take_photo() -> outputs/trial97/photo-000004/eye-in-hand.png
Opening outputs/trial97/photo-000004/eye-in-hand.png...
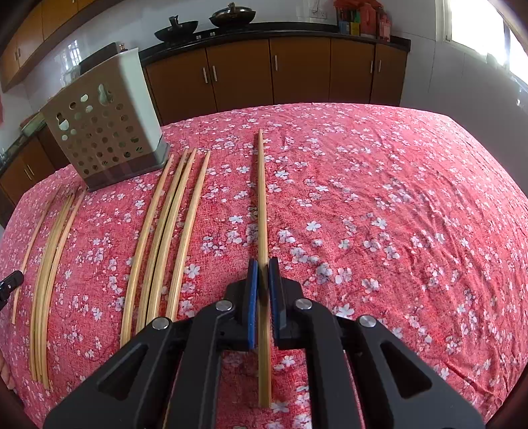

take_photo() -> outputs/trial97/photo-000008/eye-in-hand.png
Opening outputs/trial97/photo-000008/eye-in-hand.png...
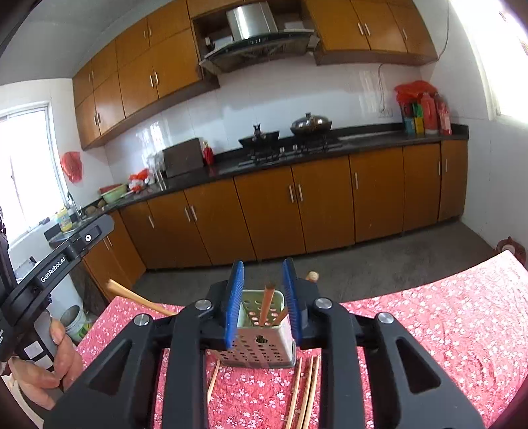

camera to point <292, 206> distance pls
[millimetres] 1382 millimetres
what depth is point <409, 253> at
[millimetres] 1236 millimetres
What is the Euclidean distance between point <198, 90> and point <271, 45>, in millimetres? 725 millimetres
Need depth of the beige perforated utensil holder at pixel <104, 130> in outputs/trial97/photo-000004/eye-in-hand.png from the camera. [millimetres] 160 millimetres
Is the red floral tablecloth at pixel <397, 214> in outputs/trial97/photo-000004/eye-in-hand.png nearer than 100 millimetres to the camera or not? no
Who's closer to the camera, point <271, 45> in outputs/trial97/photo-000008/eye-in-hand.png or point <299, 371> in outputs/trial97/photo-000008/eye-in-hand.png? point <299, 371> in outputs/trial97/photo-000008/eye-in-hand.png
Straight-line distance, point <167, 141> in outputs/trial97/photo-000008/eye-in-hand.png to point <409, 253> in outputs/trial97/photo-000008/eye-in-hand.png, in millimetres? 2396 millimetres
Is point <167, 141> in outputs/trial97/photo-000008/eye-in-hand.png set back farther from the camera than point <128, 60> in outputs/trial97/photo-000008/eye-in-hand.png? yes
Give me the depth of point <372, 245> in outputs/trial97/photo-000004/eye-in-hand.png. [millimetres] 136 millimetres
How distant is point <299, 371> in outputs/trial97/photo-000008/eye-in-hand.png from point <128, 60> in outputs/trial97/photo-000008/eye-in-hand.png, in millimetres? 2291 millimetres
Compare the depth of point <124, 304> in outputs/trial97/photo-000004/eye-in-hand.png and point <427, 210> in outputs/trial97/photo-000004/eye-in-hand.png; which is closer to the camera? point <124, 304> in outputs/trial97/photo-000004/eye-in-hand.png
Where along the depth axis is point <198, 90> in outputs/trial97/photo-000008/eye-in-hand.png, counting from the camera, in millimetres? 1479 millimetres
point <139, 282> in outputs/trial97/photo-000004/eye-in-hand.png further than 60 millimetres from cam yes
